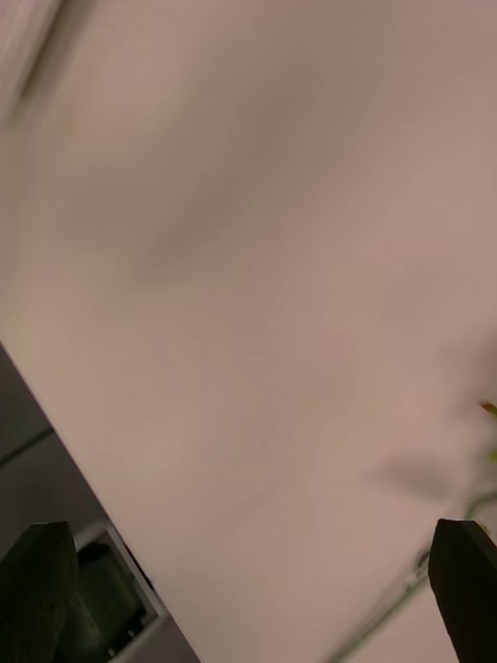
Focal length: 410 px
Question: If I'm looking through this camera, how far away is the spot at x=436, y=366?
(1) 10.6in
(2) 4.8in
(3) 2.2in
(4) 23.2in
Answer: (1)

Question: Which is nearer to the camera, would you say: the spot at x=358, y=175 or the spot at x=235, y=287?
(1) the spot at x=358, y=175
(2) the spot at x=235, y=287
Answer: (1)

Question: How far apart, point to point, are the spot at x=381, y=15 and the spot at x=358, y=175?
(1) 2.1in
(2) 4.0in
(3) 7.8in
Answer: (2)

